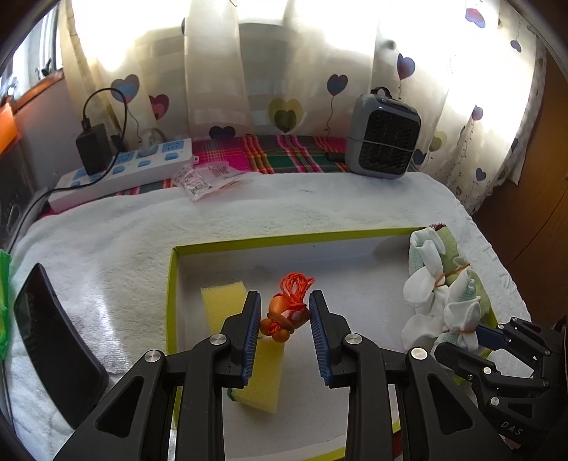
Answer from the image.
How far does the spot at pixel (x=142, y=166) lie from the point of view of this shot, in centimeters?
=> 23.5
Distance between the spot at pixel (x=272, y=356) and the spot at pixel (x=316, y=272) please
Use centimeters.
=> 8.6
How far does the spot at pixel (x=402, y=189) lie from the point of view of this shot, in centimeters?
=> 30.5
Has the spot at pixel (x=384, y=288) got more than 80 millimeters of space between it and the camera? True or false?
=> True.
